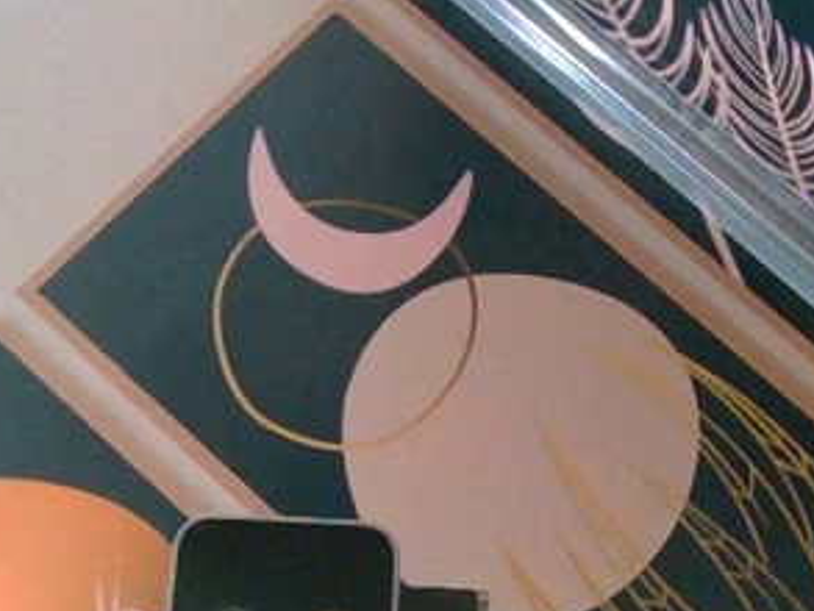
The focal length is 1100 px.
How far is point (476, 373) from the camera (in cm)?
78.3
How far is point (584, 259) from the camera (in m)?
0.80
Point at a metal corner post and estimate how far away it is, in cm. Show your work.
Location: (807, 248)
Edges: (684, 196), (729, 143)
Size in pixels = √((729 − 684)² + (196 − 143)²) = 70 px
Actual size ≈ 4.8 cm
Depth = focal length × actual size ÷ size in pixels = 1100 × 4.8 ÷ 70 = 75.4 cm
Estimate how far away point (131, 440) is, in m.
0.76
